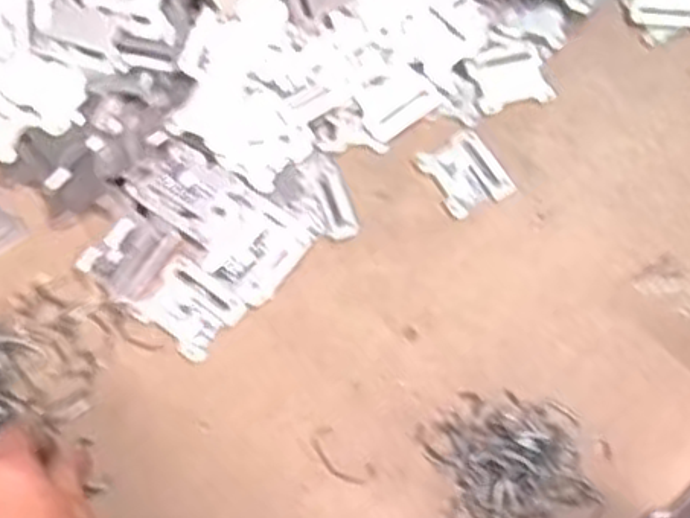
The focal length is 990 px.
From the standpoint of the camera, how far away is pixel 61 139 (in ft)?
1.95

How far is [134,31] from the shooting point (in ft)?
1.97

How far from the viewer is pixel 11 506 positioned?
0.41 m

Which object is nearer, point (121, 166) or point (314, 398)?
point (314, 398)

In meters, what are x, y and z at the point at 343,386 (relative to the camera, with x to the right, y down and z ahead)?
(0.000, 0.068, 0.532)

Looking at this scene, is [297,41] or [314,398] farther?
[297,41]

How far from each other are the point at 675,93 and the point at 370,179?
202 millimetres

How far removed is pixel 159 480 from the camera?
0.51m

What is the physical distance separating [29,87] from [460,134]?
0.26 metres

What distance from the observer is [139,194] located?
1.898ft

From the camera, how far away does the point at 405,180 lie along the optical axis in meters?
0.59

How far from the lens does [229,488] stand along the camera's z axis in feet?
1.66

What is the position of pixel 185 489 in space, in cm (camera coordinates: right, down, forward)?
(-8.0, 11.7, 50.4)

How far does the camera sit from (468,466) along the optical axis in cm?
50.6

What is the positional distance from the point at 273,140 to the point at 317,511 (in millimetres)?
215

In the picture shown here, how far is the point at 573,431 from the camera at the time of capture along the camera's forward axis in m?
0.51

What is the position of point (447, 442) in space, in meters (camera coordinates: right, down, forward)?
(0.054, 0.096, 0.514)

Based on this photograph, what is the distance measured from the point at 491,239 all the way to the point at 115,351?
221mm

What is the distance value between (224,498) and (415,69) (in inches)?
11.14

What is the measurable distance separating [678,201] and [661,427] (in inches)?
5.57
